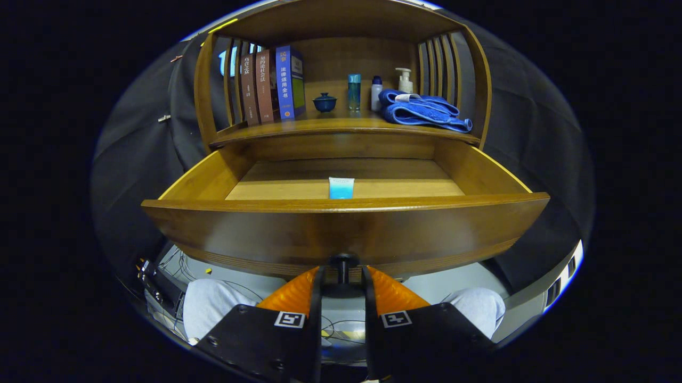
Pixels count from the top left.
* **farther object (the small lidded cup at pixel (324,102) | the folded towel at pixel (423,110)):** the small lidded cup
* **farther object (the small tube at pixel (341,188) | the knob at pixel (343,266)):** the small tube
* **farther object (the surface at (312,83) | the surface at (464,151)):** the surface at (312,83)
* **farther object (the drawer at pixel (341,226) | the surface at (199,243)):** the surface at (199,243)
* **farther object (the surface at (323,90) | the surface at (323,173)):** the surface at (323,90)
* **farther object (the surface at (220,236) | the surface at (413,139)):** the surface at (413,139)
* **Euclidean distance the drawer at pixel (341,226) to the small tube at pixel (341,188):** 17.1 cm
